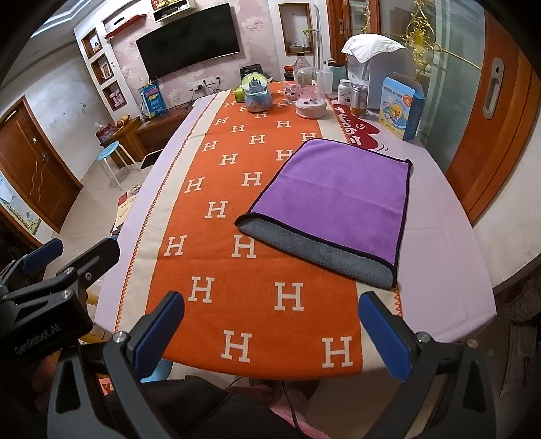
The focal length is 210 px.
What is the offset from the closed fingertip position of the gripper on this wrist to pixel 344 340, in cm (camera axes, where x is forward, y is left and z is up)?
(13.0, -10.5, -12.1)

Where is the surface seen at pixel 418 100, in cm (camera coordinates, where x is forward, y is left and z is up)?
(37.8, -41.0, 36.9)

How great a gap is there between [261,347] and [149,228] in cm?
36.7

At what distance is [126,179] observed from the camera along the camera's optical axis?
196.8cm

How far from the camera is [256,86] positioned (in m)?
0.605

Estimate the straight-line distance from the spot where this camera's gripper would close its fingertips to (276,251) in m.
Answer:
0.227

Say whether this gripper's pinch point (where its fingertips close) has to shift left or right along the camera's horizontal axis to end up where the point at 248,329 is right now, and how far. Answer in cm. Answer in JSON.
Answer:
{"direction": "left", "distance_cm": 3.6}

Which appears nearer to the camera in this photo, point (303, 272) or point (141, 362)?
point (141, 362)

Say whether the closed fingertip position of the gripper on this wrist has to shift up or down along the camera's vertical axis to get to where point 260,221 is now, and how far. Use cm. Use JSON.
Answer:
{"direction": "up", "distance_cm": 5.6}

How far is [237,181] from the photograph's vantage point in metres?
0.471

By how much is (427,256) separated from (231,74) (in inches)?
95.12

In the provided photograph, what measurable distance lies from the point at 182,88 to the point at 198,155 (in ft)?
6.994

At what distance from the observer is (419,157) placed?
45.0 centimetres

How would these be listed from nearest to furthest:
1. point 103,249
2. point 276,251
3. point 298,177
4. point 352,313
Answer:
1. point 103,249
2. point 352,313
3. point 276,251
4. point 298,177

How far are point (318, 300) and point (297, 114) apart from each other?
0.604 m

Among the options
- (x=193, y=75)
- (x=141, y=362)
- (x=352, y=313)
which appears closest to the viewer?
(x=141, y=362)

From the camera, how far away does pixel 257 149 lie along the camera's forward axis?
1.742ft

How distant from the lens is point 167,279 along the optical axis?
0.353 metres

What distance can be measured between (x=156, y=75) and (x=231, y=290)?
2.626m

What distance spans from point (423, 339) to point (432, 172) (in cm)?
55.2

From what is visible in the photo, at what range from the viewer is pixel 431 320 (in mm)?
243

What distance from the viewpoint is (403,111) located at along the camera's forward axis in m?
0.433

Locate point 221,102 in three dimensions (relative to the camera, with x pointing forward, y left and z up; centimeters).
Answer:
(79.9, 22.8, 59.8)

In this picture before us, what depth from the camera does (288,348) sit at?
266mm

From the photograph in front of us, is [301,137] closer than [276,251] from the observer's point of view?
No

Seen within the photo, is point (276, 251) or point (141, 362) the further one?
point (276, 251)

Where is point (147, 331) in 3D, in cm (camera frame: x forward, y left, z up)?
(7.3, 5.5, -4.4)
